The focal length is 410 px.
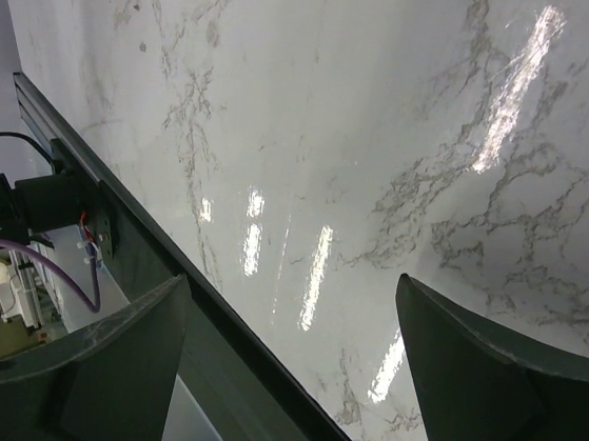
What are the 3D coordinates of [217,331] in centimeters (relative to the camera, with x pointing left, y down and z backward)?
(5.8, 8.4, -31.0)

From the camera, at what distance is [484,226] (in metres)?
0.134

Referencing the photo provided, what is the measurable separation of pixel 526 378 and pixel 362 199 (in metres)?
0.111

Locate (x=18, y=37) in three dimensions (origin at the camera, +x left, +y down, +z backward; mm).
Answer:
(380, -252, -570)

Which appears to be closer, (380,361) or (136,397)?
(136,397)

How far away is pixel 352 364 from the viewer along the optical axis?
0.665 feet

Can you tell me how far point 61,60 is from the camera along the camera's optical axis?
442 millimetres

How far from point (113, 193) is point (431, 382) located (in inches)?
15.39

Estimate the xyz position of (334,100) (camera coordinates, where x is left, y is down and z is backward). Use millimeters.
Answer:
(-16, -49, -168)

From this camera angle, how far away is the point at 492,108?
0.122m

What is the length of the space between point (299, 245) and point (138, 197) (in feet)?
0.717

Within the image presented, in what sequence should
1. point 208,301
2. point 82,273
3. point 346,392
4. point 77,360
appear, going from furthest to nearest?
point 82,273, point 208,301, point 346,392, point 77,360

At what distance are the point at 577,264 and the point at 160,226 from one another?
0.999ft

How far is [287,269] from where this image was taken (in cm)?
22.5

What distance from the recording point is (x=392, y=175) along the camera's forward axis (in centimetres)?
15.6

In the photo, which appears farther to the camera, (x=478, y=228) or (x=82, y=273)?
(x=82, y=273)

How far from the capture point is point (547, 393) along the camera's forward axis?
6.0 cm

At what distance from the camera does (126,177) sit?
1.250 feet

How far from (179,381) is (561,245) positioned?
1.245 ft

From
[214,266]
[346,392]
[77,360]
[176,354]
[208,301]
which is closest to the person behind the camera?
[77,360]

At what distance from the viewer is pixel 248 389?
0.295 m

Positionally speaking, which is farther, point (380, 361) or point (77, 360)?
point (380, 361)

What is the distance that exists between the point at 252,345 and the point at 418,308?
0.590 feet
